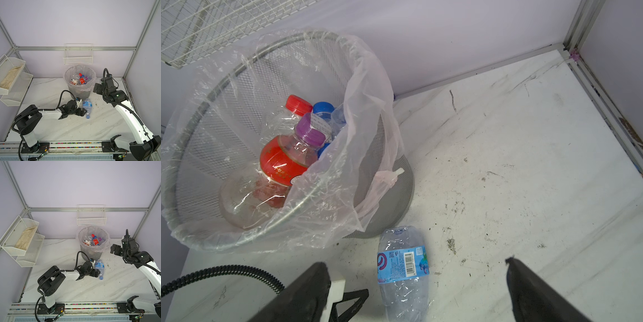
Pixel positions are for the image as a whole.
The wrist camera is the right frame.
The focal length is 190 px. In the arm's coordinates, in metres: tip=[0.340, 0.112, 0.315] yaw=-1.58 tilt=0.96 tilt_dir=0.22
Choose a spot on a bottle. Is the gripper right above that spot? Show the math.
Bottle: pixel (403, 278)
Going straight down, the gripper lands at: (461, 263)
Offset right in the picture ≈ -0.097 m
Offset up in the picture ≈ -0.023 m
Picture right, in the arm's axes = (cos(yaw), sin(yaw)) = (cos(-1.58), sin(-1.58)) = (-0.009, -1.000)
Picture up, in the arm's axes = (-sin(yaw), cos(yaw)) = (1.000, -0.009)
Move = offset right × picture right + offset up × picture up = -0.097 × (-0.009, -1.000) + (-0.023) × (1.000, -0.009) = (-0.022, 0.097) m
New position = tip + move = (0.340, 0.112) + (-0.022, 0.097) = (0.318, 0.209) m
Length of the move = √((-0.022)² + 0.097²) = 0.099 m
Lined up (within 0.02 m)? 0.099 ≥ 0.02, so no
